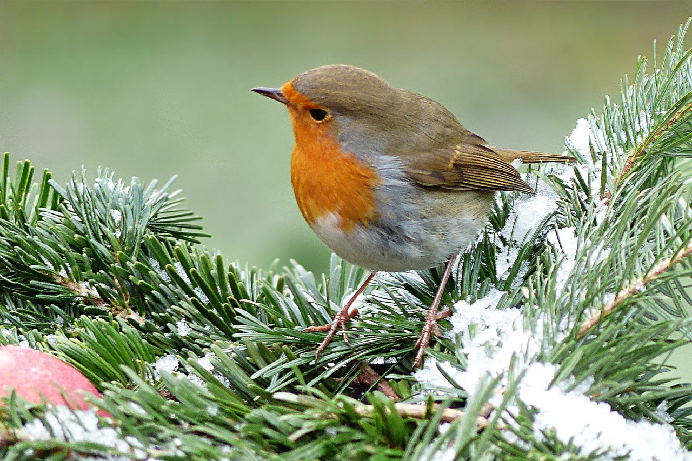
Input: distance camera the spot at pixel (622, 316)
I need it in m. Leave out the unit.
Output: 0.280
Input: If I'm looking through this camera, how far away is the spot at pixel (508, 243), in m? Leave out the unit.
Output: 0.344
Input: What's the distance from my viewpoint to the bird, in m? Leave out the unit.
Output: 0.398
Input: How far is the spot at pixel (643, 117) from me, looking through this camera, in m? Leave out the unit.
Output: 0.349
